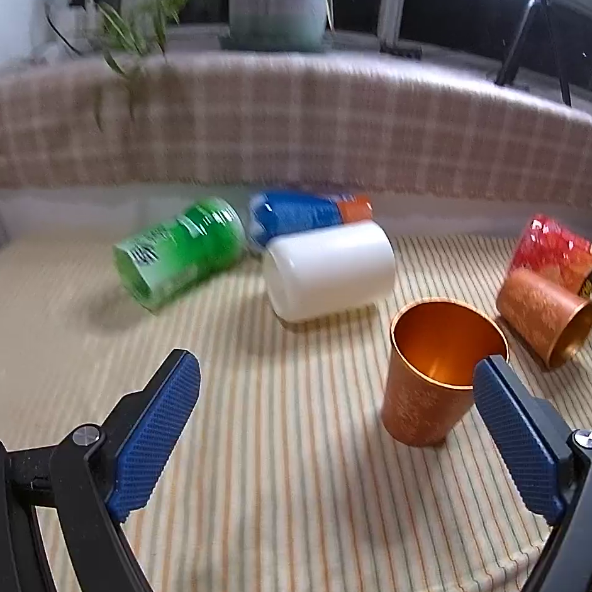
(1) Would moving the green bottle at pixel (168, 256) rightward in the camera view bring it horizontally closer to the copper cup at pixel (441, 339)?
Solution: yes
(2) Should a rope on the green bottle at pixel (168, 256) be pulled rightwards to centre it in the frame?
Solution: yes
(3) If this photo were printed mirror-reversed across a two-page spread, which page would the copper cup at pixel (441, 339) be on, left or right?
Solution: left
